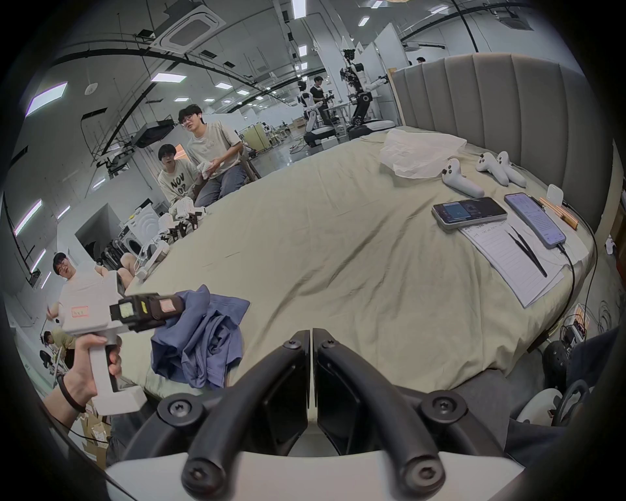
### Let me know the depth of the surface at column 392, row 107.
I'd say 259.9 centimeters.

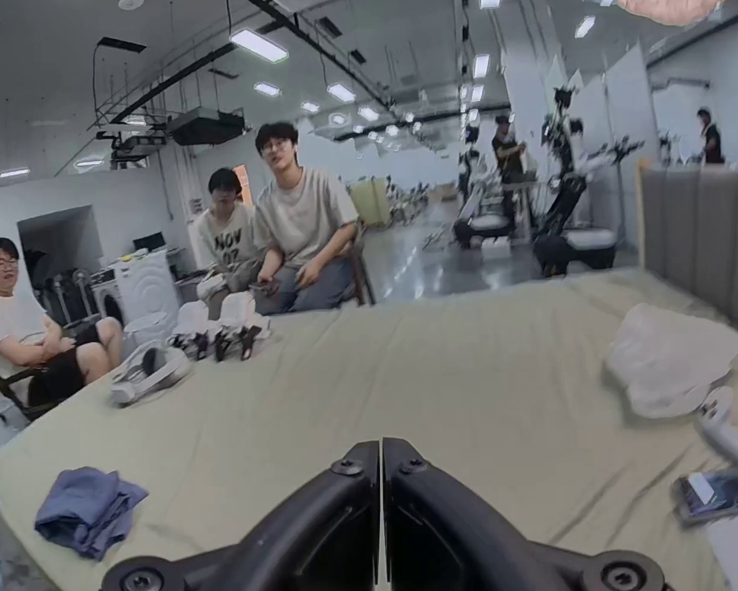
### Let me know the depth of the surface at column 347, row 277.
I'd say 161.8 centimeters.

